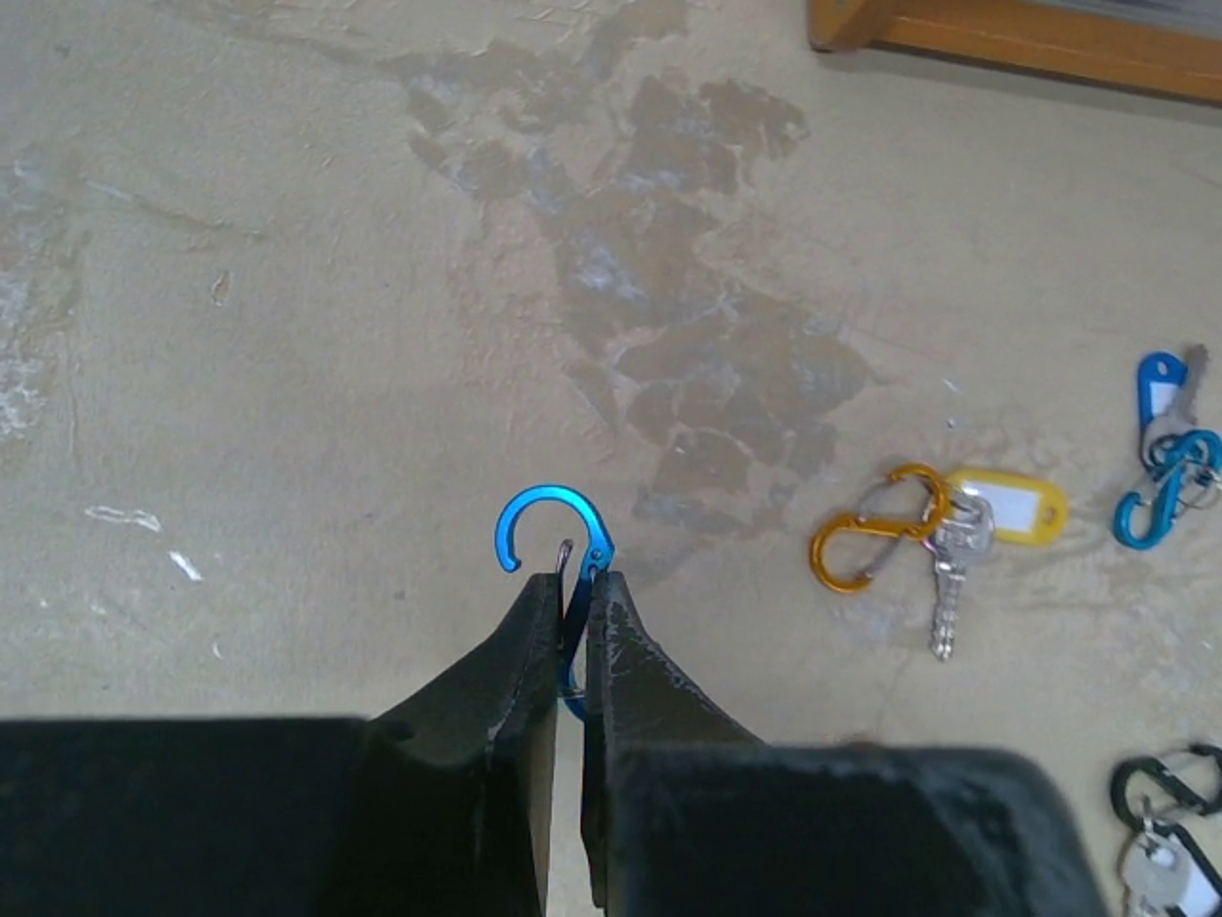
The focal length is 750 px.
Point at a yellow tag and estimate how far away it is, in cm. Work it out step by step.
Pixel: (1028, 505)
Edge pixels: (1000, 540), (1012, 474)
Apparent size = √((1012 − 1000)² + (540 − 474)²) = 67 px
Real size ≈ 2.2 cm
Distance = focal length × real size ÷ apparent size = 750 × 2.2 ÷ 67 = 24.6 cm
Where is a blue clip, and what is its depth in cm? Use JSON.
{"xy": [600, 553], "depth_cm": 14.6}
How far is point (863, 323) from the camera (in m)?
0.24
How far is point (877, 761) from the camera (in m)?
0.03
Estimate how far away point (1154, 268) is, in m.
0.27
